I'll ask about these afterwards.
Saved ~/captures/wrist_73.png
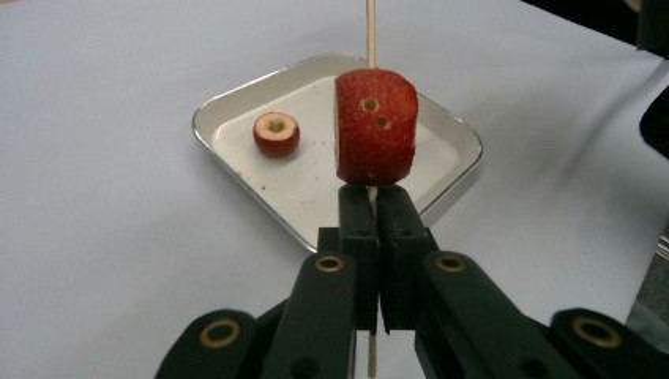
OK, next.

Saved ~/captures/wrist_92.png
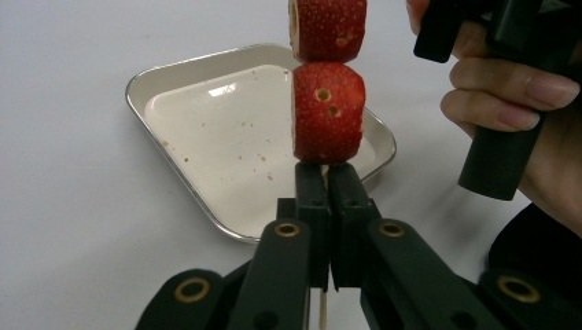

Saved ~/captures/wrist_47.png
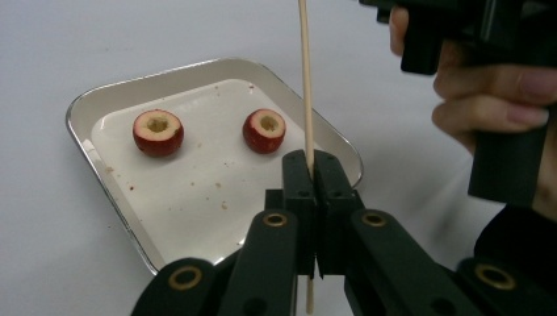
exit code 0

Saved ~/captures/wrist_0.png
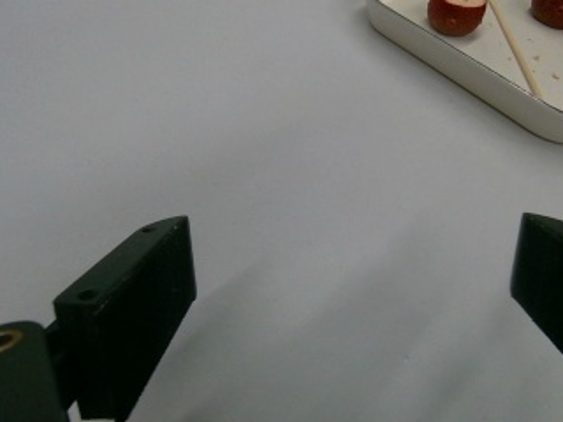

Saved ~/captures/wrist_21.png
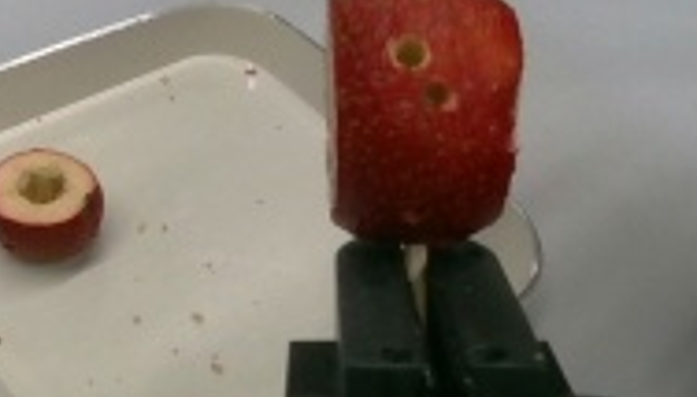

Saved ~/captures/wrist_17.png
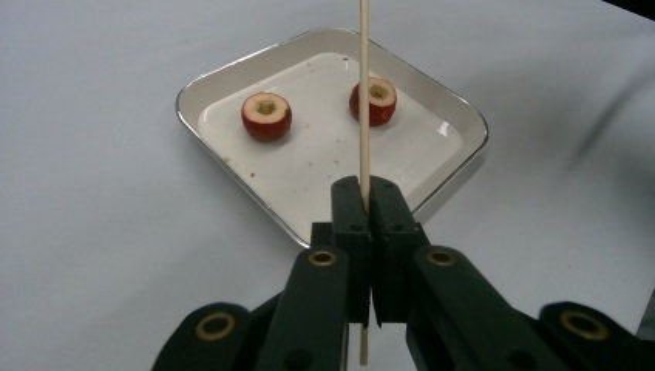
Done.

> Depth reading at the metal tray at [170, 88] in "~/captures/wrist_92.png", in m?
0.220 meters
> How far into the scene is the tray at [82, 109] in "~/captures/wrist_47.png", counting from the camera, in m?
0.174 meters
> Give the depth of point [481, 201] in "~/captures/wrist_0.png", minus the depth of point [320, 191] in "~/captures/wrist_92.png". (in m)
0.057 meters
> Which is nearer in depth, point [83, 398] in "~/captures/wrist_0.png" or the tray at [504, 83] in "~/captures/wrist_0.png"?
Point [83, 398] in "~/captures/wrist_0.png"
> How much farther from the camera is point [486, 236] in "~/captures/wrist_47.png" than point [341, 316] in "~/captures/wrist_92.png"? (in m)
0.044 meters
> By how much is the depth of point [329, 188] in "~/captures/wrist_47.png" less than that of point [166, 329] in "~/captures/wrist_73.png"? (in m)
0.073 meters
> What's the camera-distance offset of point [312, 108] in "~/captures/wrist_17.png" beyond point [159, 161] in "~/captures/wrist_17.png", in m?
0.035 meters
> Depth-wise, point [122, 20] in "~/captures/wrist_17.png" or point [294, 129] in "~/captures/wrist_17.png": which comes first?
Point [294, 129] in "~/captures/wrist_17.png"
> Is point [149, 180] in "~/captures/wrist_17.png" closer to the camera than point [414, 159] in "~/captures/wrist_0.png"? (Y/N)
N
